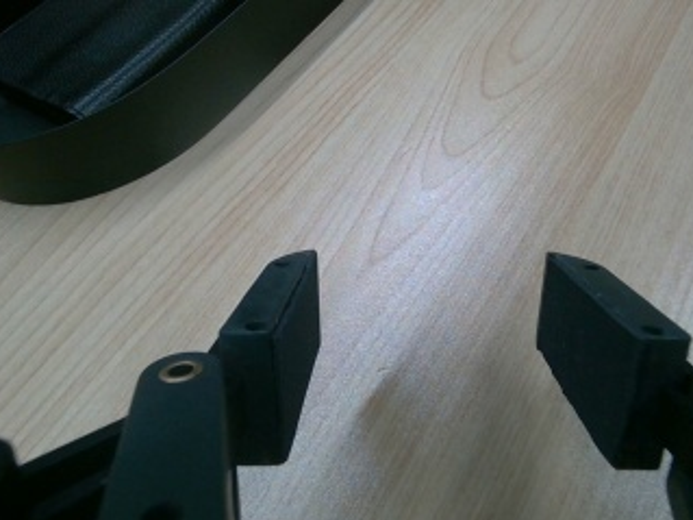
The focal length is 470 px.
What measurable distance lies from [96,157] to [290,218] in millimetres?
76

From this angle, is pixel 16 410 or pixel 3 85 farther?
pixel 3 85

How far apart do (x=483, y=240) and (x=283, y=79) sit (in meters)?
0.12

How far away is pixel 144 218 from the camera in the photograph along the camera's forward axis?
17.7cm

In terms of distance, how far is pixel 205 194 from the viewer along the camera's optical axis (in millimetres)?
176

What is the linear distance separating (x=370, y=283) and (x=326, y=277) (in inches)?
0.55

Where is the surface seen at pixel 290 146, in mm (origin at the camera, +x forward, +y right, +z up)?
(178, -21, 42)

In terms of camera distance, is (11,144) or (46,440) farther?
(11,144)

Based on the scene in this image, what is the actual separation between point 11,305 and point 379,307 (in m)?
0.13

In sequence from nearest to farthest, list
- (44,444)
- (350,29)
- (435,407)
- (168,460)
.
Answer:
(168,460), (435,407), (44,444), (350,29)

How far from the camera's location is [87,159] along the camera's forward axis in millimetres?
176

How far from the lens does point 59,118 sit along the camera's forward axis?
20.2 cm

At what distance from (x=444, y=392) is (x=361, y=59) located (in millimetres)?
141

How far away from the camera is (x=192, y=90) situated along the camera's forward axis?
178 millimetres

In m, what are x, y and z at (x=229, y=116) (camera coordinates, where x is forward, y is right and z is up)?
(0.196, -0.047, 0.058)

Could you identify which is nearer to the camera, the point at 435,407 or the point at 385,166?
the point at 435,407

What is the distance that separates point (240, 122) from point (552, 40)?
0.412 ft

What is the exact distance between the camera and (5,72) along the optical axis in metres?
0.21

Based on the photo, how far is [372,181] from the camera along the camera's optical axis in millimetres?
159

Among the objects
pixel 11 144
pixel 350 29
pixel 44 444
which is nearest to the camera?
pixel 44 444

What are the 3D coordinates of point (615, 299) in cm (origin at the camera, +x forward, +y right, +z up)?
(7.4, 4.4, -0.6)

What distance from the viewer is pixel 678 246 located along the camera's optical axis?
0.12m

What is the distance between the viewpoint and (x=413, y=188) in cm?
15.4
